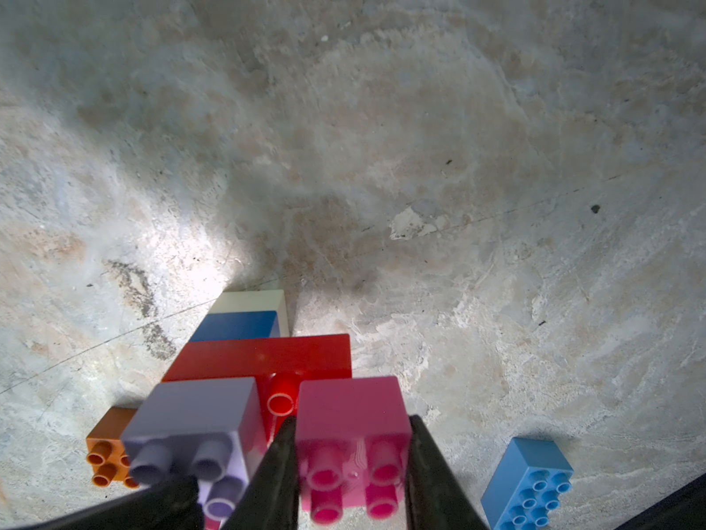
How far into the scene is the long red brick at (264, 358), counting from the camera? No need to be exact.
Approx. 10 cm.
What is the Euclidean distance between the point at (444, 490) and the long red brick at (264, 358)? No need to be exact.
Approx. 6 cm.
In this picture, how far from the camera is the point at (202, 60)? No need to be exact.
Approx. 11 cm.
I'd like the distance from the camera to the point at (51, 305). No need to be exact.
Approx. 14 cm.
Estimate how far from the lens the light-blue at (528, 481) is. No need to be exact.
Approx. 19 cm.
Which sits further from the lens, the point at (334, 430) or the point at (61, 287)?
The point at (61, 287).
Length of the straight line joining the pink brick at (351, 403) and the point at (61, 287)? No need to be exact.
Approx. 15 cm.
